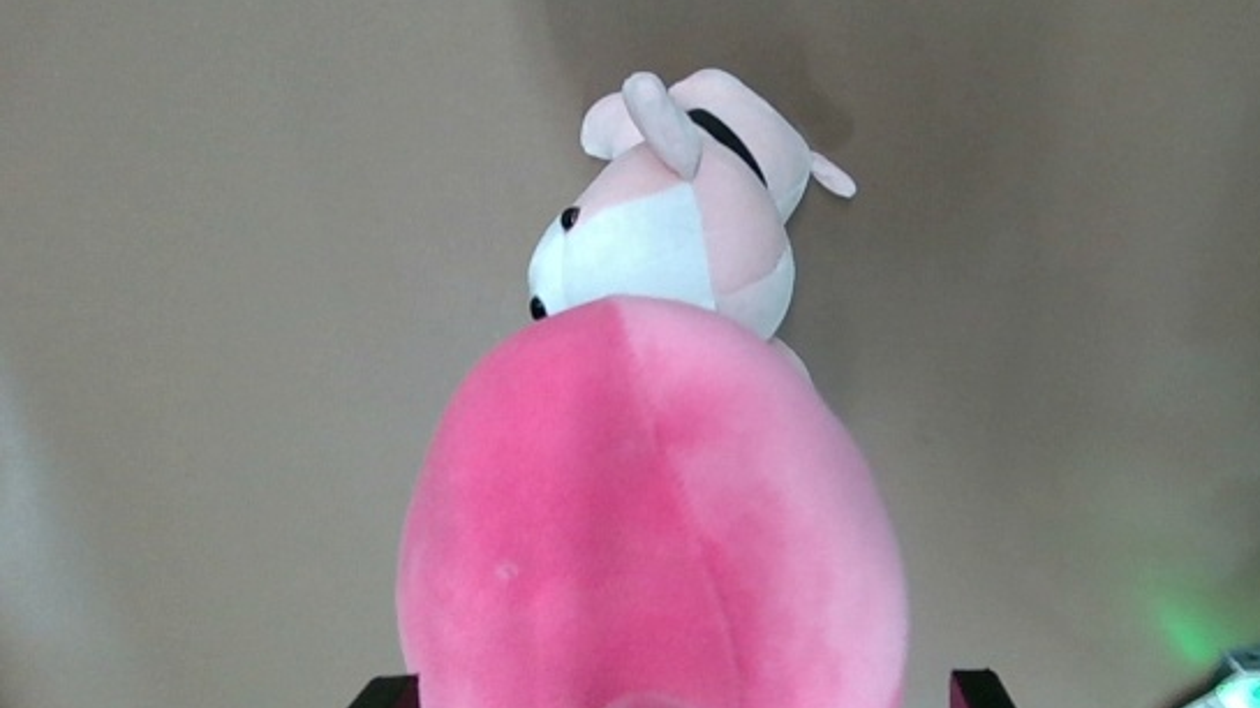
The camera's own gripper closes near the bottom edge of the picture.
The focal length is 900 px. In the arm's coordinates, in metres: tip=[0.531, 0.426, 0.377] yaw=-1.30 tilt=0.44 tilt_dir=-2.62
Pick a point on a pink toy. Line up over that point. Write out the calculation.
Pink toy: at (650, 593)
Going straight down, the gripper lands at: (686, 685)
Offset right in the picture: about -0.006 m
Offset up in the picture: about 0.009 m
Picture right, in the arm's axes = (cos(yaw), sin(yaw)) = (cos(-1.30), sin(-1.30)) = (0.267, -0.964)
Picture up, in the arm's axes = (-sin(yaw), cos(yaw)) = (0.964, 0.267)
Move = offset right * picture right + offset up * picture up = -0.006 * (0.267, -0.964) + 0.009 * (0.964, 0.267) = (0.007, 0.008) m
Target = tip + move = (0.531, 0.426) + (0.007, 0.008) = (0.538, 0.434) m
Distance to move = sqrt(0.007^2 + 0.008^2) = 0.011 m
Already lined up (within 0.02 m)? 0.011 < 0.02, so yes
